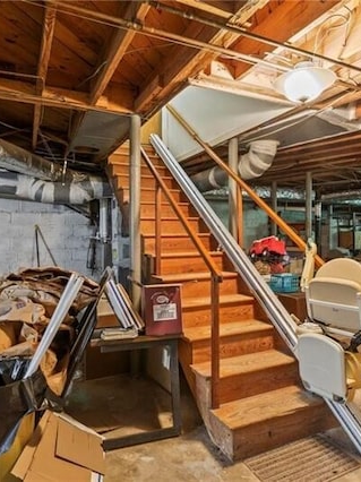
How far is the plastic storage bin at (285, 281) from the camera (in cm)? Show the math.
Edge pixels: (268, 283), (299, 283)
Actual span ~ 27.4 cm
Span in pixels = 299 - 268 = 31 px
Focal length ~ 360 px
Depth = focal length * actual span / span in pixels = 360 * 27.4 / 31 = 318.2 cm
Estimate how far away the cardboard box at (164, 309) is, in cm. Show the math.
Edge pixels: (162, 283), (162, 336)
Actual span ~ 37.7 cm
Span in pixels = 336 - 283 = 53 px
Depth = focal length * actual span / span in pixels = 360 * 37.7 / 53 = 256.1 cm
